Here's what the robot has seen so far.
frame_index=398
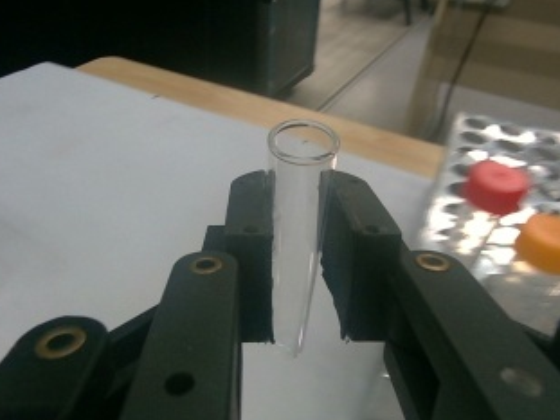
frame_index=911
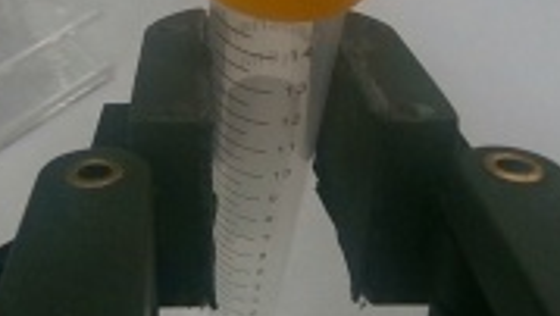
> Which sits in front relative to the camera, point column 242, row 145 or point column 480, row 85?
point column 242, row 145
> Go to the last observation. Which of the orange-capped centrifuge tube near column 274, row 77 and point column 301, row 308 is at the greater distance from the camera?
point column 301, row 308
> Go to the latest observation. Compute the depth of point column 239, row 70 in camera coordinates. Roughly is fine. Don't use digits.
seventy-one millimetres
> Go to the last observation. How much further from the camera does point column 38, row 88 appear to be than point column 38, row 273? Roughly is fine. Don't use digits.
one hundred sixty-six millimetres
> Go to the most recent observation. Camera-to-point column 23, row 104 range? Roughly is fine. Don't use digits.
two hundred twenty-one millimetres
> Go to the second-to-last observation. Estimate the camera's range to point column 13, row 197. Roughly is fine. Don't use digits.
three hundred twenty-one millimetres
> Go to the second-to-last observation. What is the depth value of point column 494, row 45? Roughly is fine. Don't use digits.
one thousand two hundred fifty-four millimetres
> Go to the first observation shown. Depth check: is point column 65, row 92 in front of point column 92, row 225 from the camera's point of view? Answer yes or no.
no
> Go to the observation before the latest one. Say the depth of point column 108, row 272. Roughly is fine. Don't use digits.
two hundred sixty-nine millimetres
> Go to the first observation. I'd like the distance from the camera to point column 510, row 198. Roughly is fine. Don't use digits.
one hundred forty millimetres
